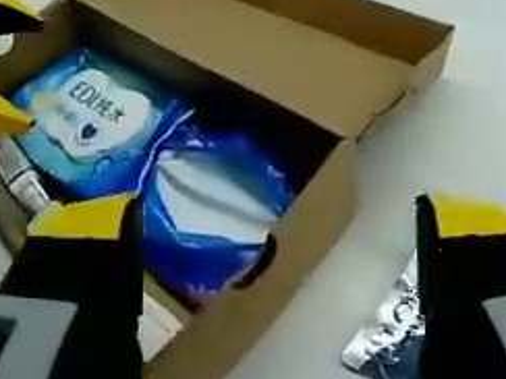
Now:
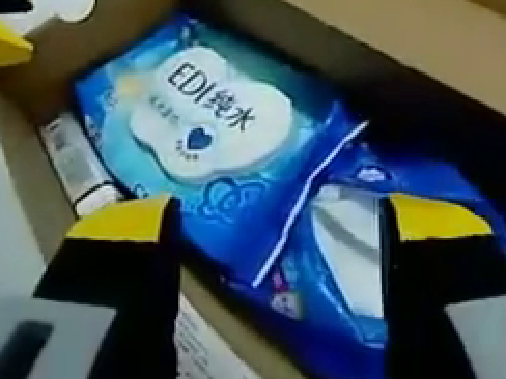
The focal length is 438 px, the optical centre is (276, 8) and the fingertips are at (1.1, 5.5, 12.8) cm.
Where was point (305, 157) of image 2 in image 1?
[153, 134]
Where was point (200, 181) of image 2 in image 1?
[89, 159]
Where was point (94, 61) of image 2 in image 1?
[16, 84]
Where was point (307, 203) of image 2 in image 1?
[153, 164]
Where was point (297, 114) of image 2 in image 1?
[153, 109]
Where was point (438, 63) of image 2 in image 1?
[246, 72]
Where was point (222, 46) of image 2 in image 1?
[106, 67]
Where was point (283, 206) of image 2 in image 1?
[139, 167]
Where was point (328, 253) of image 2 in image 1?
[164, 194]
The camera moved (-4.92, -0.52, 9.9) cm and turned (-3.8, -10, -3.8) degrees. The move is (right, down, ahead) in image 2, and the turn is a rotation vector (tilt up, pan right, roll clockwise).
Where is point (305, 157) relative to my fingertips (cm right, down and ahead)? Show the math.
Match in image 1: (153, 134)
Lens distortion: too large to triangulate
Depth by eye: about 19.1 cm
Right of the camera: about 1.3 cm
Down from the camera: about 6.8 cm
Offset = (right, down, depth) - fingertips = (1.3, 6.8, 19.1) - (1.1, 5.5, 12.8) = (0.2, 1.3, 6.3) cm
Would the fingertips close on that exact spot? no
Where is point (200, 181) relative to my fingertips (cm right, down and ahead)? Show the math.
Match in image 1: (89, 159)
Lens distortion: too large to triangulate
Depth by eye: about 20.3 cm
Right of the camera: about -3.8 cm
Down from the camera: about 8.6 cm
Offset = (right, down, depth) - fingertips = (-3.8, 8.6, 20.3) - (1.1, 5.5, 12.8) = (-4.9, 3.1, 7.5) cm
Would the fingertips close on that exact spot? no
